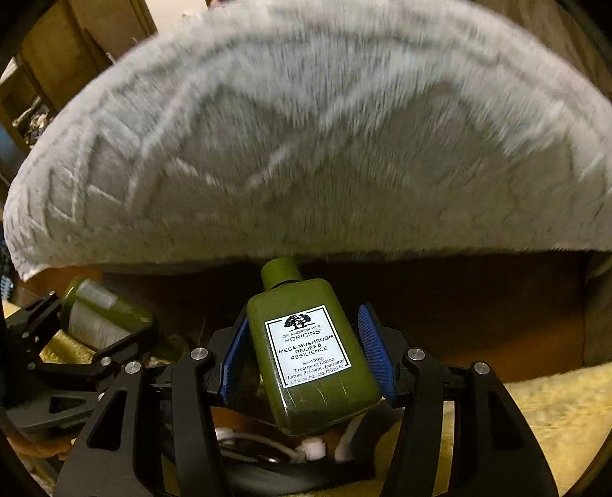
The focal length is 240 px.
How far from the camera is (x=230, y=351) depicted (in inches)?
3.08

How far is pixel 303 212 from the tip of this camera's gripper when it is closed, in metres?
0.064

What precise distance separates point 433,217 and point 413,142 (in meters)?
0.070

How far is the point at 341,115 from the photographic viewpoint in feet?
0.283

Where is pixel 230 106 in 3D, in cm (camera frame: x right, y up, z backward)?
(-3.4, 6.5, -8.8)

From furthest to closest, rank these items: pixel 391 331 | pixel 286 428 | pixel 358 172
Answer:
pixel 358 172, pixel 391 331, pixel 286 428

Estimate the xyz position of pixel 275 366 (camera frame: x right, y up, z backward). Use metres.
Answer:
(-0.011, -0.042, -0.079)

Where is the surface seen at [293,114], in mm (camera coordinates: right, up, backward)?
(-5, 58, -88)

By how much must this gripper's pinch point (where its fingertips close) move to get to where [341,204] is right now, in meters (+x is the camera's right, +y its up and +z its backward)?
(0.021, 0.065, -0.011)

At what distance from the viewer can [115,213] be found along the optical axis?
0.486 feet

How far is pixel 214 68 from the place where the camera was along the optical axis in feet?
0.253

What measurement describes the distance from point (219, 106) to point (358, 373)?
4.94 inches

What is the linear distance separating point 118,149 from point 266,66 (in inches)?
4.23

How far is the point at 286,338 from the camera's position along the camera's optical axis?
0.087 meters

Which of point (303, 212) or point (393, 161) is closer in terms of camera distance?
point (393, 161)

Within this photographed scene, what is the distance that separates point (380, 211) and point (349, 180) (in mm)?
37

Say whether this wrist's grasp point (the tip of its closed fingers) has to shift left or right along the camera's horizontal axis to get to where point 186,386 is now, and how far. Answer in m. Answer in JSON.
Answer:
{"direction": "left", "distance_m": 0.037}

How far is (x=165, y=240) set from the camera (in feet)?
0.614

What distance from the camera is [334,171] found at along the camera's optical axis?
114 mm

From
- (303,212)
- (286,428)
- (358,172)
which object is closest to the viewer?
(286,428)

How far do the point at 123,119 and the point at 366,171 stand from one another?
0.146 metres

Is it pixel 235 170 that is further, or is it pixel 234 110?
pixel 235 170

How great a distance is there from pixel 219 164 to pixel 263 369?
100 millimetres

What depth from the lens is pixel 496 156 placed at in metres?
0.085

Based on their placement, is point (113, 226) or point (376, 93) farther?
point (113, 226)

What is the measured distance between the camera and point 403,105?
78 millimetres

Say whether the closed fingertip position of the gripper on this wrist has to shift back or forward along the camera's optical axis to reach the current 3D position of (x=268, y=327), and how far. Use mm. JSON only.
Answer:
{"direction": "back", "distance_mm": 39}
